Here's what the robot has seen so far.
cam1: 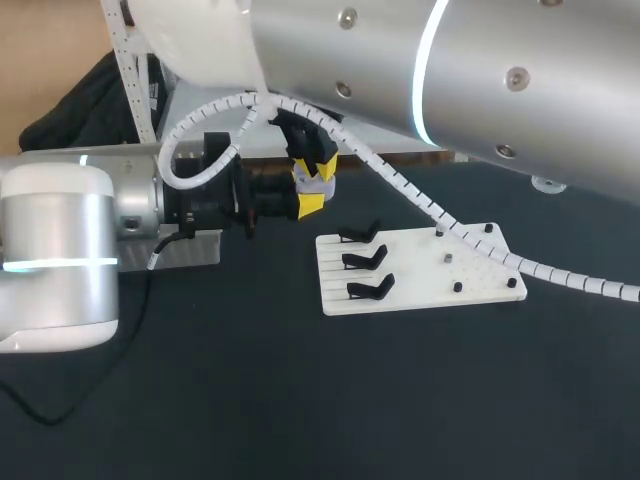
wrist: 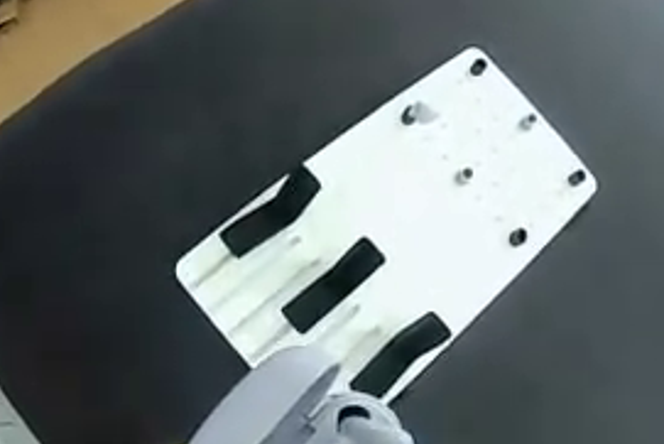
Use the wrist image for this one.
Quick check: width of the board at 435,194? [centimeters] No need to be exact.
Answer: Approximately 16 cm
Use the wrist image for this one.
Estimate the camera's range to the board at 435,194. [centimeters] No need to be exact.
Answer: Approximately 37 cm
